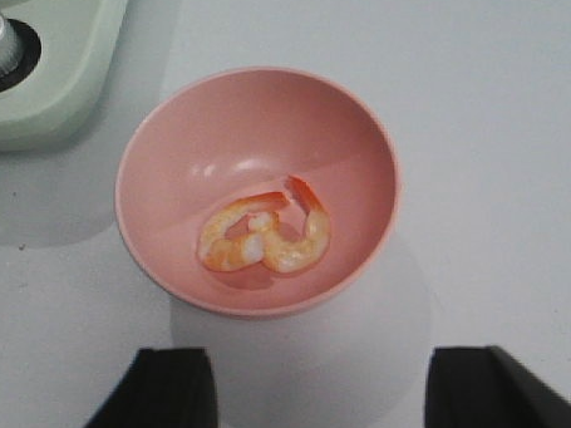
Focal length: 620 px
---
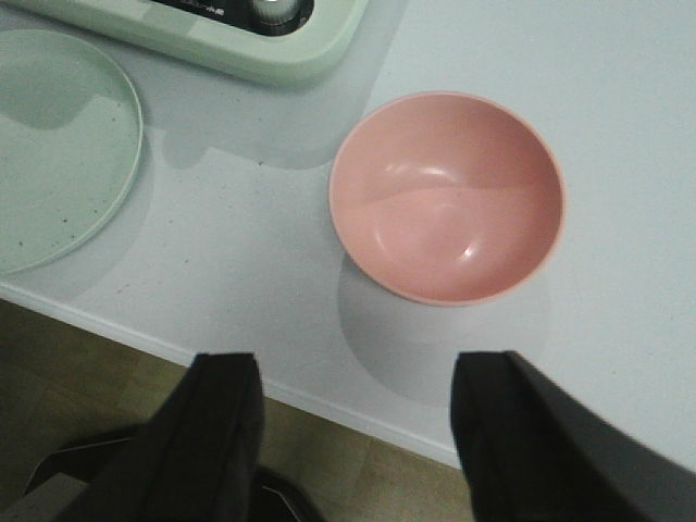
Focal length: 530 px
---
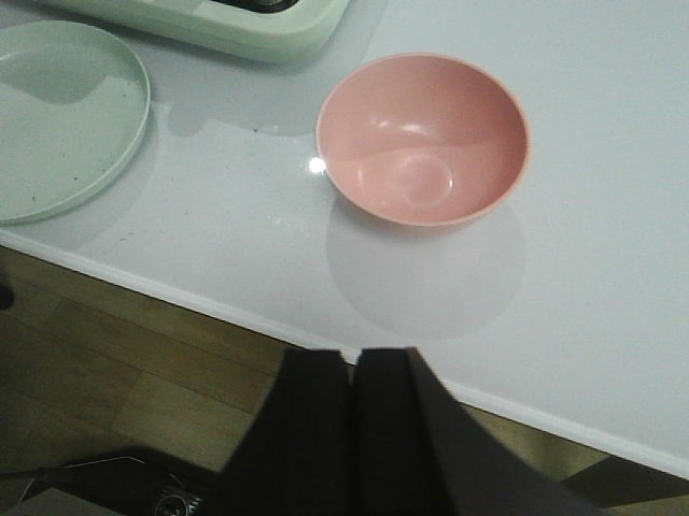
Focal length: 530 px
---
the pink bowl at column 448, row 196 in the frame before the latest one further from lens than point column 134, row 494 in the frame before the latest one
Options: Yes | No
Yes
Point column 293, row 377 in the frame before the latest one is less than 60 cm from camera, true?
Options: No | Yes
Yes
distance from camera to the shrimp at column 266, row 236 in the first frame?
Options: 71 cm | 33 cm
33 cm
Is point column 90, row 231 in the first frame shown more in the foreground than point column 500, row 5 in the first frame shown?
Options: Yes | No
Yes
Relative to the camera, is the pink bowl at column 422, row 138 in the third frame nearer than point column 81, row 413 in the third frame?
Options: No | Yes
Yes
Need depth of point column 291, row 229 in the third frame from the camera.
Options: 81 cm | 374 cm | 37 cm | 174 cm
37 cm
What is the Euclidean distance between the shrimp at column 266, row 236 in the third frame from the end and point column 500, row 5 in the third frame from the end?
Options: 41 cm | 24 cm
24 cm
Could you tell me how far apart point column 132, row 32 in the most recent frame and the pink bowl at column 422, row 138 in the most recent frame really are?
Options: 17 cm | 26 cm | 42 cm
26 cm
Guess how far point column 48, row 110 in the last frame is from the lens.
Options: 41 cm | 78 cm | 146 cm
41 cm
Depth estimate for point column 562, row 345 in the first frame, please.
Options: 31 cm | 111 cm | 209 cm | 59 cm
31 cm
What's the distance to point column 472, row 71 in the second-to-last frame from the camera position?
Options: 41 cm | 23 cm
41 cm
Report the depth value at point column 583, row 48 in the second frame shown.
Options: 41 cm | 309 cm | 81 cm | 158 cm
41 cm
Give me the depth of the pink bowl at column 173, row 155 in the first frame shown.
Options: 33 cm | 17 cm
33 cm
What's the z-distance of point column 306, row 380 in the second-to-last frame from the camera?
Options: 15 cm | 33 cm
33 cm
